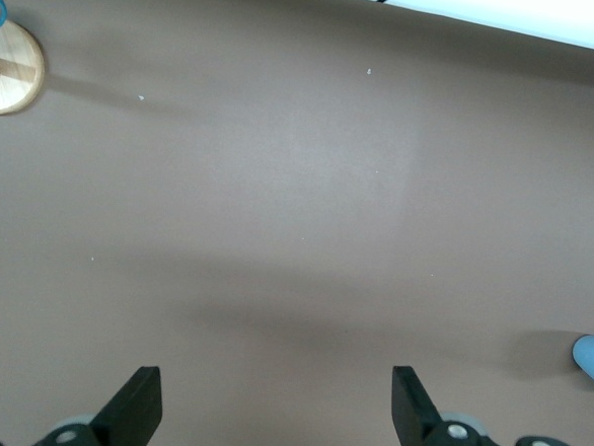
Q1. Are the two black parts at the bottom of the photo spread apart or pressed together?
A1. They are spread apart, with a wide gap between them.

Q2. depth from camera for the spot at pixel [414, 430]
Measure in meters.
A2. 0.12 m

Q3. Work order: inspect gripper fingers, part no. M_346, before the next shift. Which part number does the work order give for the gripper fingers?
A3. The work order gives part number M_346.

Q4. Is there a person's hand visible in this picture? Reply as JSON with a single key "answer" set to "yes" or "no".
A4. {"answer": "no"}

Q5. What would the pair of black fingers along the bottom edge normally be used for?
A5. They are normally used for gripping and picking up objects.

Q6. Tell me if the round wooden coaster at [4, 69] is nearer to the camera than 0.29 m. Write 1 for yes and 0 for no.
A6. 0

